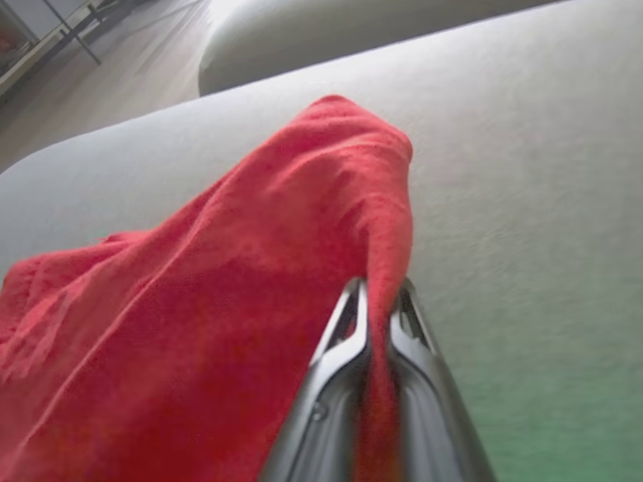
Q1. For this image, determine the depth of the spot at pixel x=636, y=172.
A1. around 14.8 cm

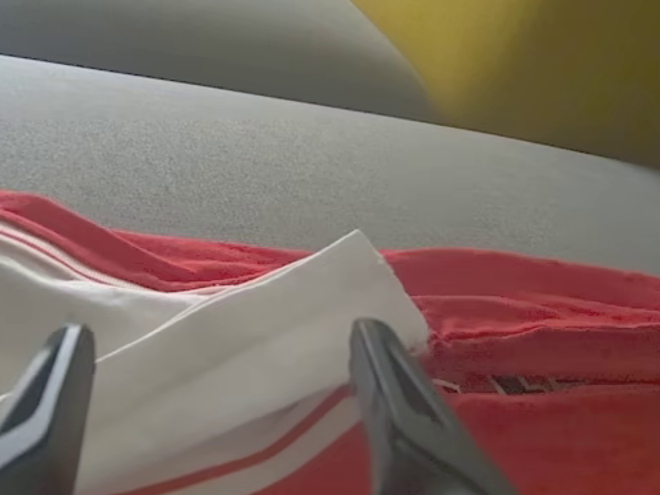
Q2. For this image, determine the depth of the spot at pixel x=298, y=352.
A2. around 18.4 cm

